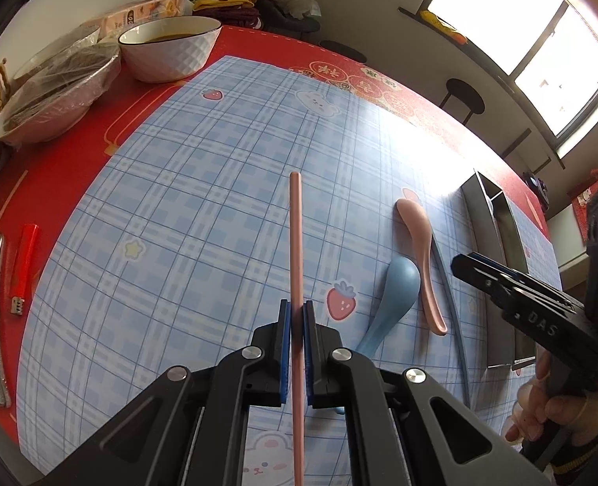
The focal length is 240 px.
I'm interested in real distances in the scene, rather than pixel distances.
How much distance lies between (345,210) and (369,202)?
3.2 cm

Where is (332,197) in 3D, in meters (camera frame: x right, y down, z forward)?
(0.031, -0.042, 0.218)

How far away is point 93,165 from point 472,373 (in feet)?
1.444

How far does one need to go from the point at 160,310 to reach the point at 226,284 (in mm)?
50

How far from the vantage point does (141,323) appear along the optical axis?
0.130 meters

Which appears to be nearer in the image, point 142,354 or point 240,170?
point 142,354

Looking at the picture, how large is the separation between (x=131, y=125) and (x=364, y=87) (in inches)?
14.73

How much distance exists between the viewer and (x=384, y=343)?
17.3 centimetres

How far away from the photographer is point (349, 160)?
24.9 cm

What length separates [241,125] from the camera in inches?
8.97

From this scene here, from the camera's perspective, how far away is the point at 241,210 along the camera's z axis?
186 mm

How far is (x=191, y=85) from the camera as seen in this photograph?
242mm

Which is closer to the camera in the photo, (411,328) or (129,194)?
(129,194)

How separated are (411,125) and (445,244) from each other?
0.756 feet

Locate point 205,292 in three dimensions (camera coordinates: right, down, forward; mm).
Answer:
(-63, 34, 152)

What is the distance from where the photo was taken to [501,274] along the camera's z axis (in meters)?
0.121

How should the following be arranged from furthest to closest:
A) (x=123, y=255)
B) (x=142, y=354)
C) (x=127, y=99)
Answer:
(x=127, y=99), (x=123, y=255), (x=142, y=354)

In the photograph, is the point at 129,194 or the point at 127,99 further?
the point at 127,99

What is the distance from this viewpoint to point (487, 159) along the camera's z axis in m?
0.431

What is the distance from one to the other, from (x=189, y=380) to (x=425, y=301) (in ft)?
0.647

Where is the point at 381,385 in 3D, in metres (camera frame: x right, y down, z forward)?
(0.026, 0.044, 0.063)

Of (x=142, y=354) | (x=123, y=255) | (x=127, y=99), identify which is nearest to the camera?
(x=142, y=354)

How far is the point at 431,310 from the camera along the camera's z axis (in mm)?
186
